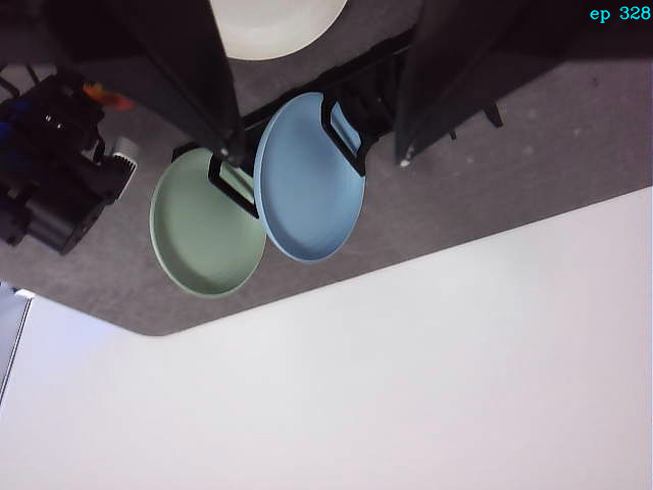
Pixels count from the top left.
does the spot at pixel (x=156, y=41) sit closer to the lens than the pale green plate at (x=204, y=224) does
yes
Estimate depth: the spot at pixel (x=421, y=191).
Somewhere near 748 millimetres.
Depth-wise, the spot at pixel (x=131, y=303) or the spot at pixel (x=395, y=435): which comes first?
The spot at pixel (x=395, y=435), it seems.
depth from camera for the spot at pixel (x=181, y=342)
About 1166 millimetres from the camera.
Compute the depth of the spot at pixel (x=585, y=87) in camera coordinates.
Depth: 585 millimetres.
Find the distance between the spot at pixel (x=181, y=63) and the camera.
89 millimetres, roughly.
